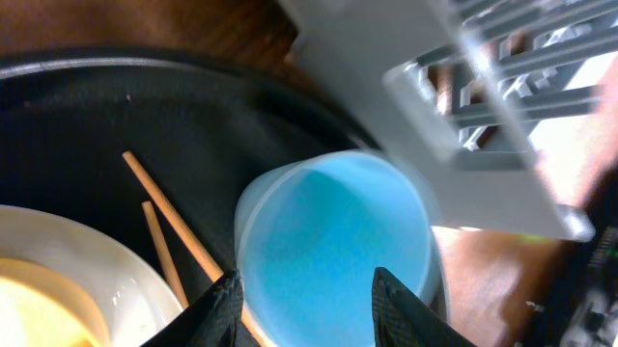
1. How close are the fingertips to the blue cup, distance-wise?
~5.8 cm
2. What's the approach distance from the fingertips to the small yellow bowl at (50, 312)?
~3.5 cm
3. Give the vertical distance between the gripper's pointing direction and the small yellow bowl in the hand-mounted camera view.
down: 5.5 cm
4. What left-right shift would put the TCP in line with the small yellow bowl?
left: 12.5 cm
